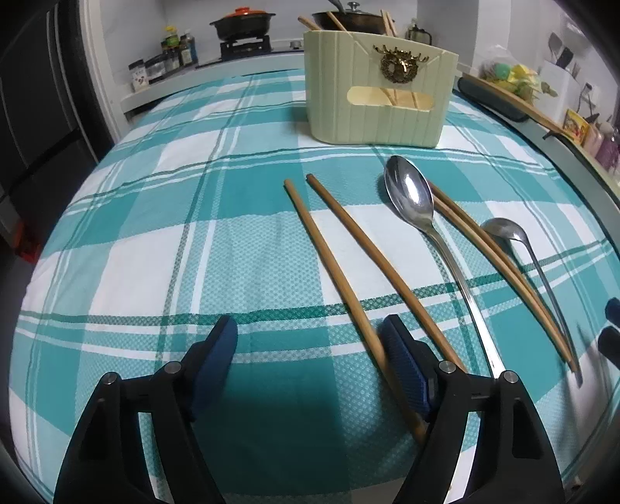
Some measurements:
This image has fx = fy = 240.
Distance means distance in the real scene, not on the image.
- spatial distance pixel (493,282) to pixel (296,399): 145 millimeters
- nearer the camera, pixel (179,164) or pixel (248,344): pixel (248,344)
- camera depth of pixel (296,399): 97 millimeters
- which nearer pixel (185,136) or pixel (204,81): pixel (185,136)
